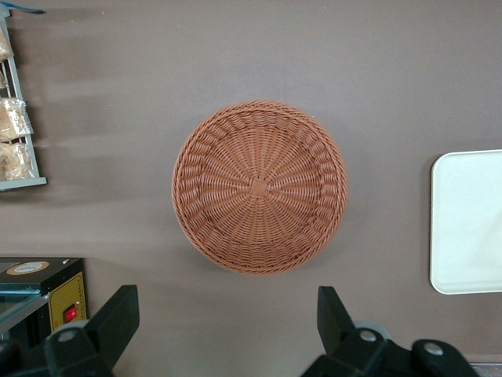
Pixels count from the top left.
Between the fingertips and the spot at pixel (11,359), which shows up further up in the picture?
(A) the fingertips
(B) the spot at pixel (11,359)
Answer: (A) the fingertips
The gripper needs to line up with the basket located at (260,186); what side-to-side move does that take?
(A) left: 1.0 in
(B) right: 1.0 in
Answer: (B) right: 1.0 in
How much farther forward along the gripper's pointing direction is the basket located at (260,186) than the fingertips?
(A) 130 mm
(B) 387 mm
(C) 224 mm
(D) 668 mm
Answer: (B) 387 mm
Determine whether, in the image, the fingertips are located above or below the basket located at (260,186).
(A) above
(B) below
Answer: (B) below
